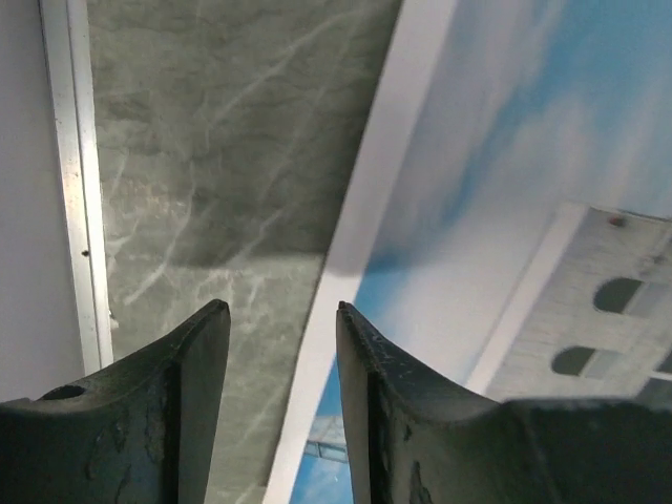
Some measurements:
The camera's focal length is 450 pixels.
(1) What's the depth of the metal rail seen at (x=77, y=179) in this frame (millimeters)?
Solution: 142 mm, roughly.
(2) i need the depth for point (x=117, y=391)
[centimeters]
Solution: I'd say 7.4 cm.
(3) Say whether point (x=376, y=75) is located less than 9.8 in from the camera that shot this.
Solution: yes
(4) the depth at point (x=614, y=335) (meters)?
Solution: I'd estimate 0.204 m.
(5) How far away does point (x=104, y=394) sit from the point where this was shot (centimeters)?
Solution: About 7.2 cm.
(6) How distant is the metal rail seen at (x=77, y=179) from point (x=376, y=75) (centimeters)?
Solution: roughly 10.1 cm
